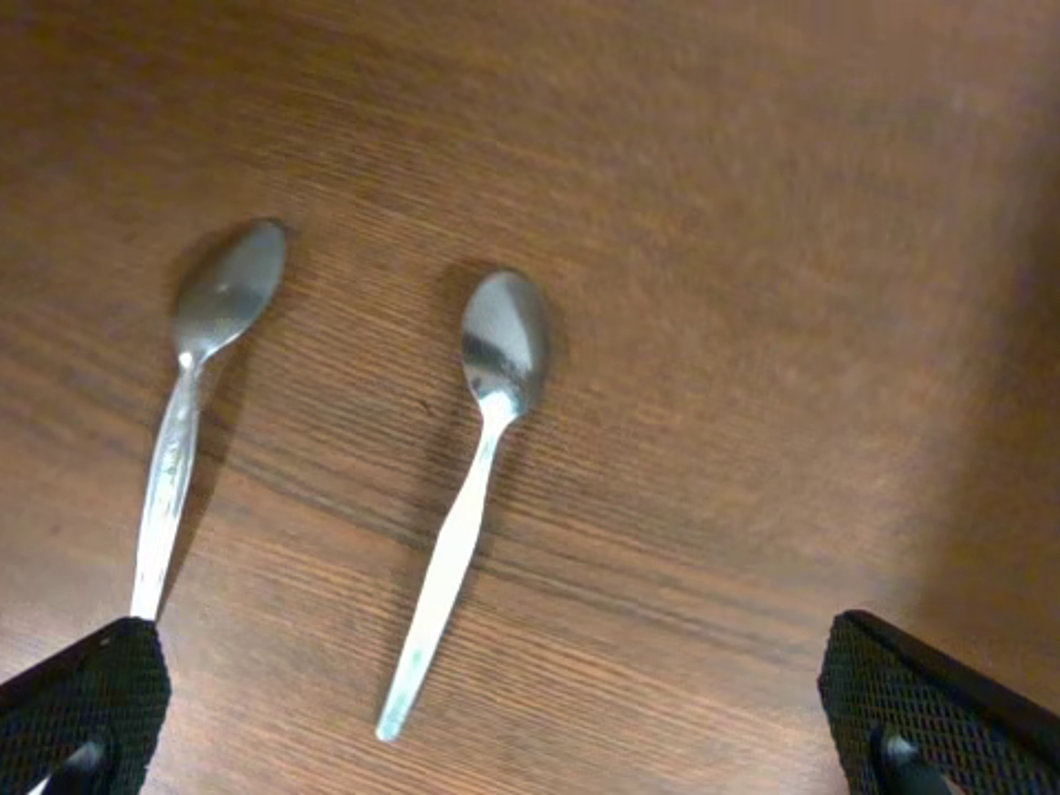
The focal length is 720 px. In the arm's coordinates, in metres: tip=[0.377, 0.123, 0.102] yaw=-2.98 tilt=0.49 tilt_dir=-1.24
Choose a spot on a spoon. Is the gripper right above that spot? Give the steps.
Spoon: pixel (504, 319)
Going straight down, the gripper lands at: (529, 527)
Gap right in the image: about -0.007 m
Gap up in the image: about 0.059 m
Image right, in the arm's axes = (cos(yaw), sin(yaw)) = (cos(-2.98), sin(-2.98)) = (-0.987, -0.161)
Image up, in the arm's axes = (-sin(yaw), cos(yaw)) = (0.161, -0.987)
Move = gap right * image right + gap up * image up = -0.007 * (-0.987, -0.161) + 0.059 * (0.161, -0.987) = (0.016, -0.057) m
Target = tip + move = (0.377, 0.123) + (0.016, -0.057) = (0.393, 0.066) m
Distance to move = sqrt(0.016^2 + (-0.057)^2) = 0.059 m
Lined up (within 0.02 m)? 0.059 >= 0.02, so no
